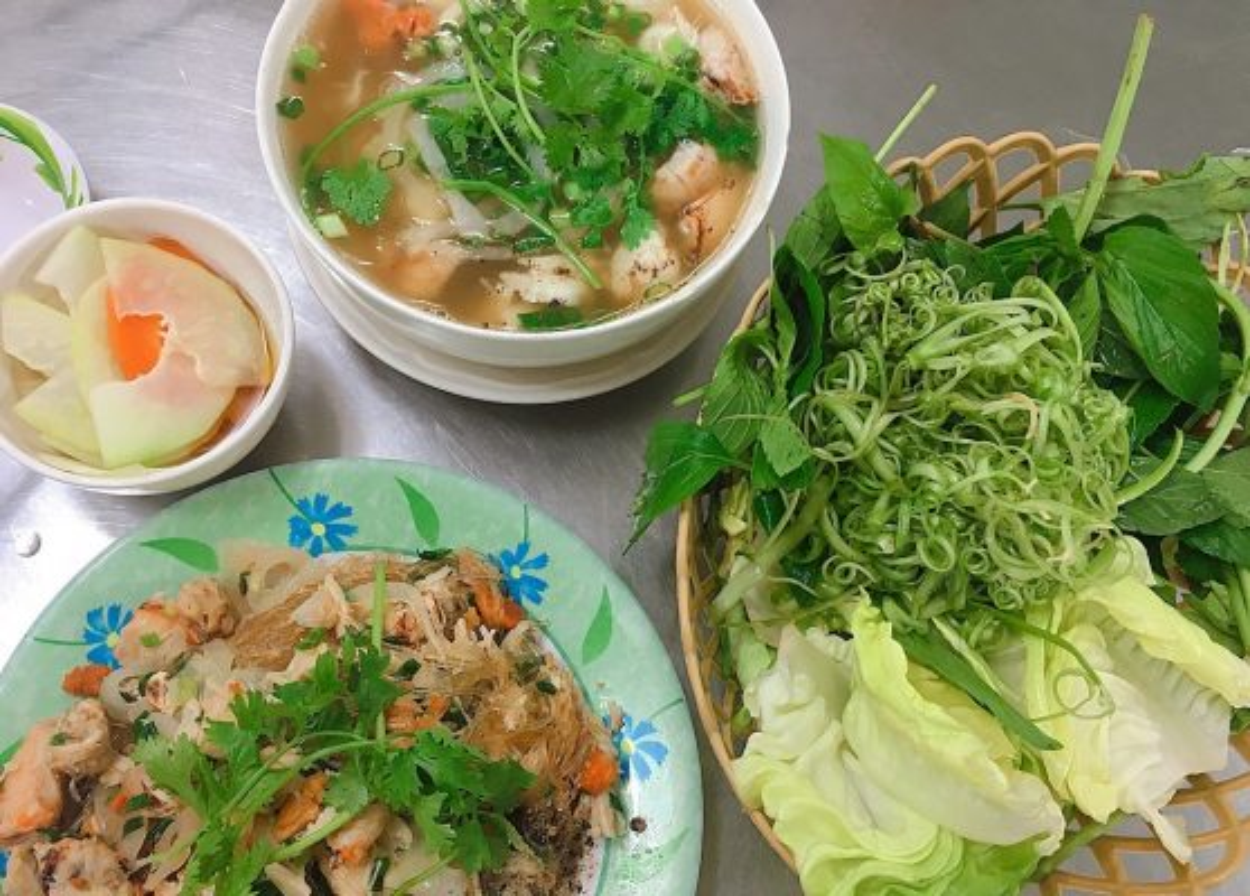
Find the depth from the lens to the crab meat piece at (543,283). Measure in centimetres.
about 61.5 centimeters
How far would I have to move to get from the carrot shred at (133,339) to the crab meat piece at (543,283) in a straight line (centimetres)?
about 15.1 centimeters
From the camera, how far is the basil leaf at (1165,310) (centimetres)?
about 58.6 centimeters
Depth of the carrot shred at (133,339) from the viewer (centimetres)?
about 62.5 centimeters
